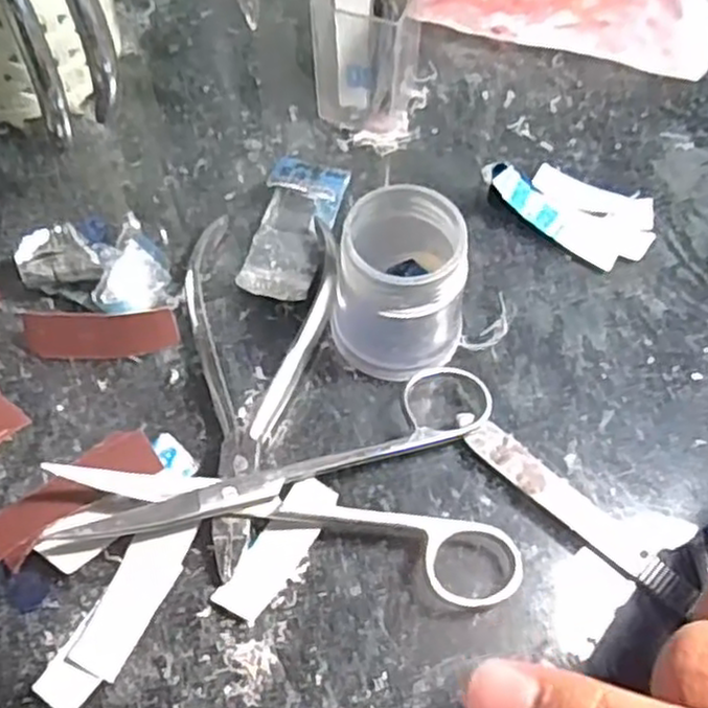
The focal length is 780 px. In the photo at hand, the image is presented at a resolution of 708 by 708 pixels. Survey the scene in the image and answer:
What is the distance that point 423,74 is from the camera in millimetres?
336

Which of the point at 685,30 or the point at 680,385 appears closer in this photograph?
the point at 680,385

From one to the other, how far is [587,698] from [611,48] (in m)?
0.30

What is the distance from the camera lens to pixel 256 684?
0.21 m

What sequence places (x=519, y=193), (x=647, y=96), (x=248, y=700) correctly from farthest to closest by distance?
(x=647, y=96) → (x=519, y=193) → (x=248, y=700)

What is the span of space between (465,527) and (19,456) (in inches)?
5.60

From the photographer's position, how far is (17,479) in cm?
24.4

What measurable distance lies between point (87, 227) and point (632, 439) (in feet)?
0.67

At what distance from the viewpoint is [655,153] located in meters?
0.32

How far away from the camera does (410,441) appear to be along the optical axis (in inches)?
9.53

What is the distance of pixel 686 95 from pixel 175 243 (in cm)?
22.0

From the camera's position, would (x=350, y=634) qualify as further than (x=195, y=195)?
No

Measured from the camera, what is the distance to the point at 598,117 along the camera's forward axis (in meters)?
0.33

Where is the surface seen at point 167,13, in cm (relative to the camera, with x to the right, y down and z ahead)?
(-8.0, -14.7, 35.2)

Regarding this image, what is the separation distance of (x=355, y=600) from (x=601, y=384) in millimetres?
112

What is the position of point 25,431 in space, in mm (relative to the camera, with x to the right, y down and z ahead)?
(-106, 25, 251)

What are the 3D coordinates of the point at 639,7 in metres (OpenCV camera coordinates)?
(0.126, -0.152, 0.355)

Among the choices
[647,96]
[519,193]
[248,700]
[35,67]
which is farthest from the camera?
[647,96]

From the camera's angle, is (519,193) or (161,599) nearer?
(161,599)

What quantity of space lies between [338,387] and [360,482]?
0.115 ft

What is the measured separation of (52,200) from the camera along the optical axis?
0.30 m

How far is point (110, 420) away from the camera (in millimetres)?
254

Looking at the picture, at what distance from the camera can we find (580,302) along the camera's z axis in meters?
0.28
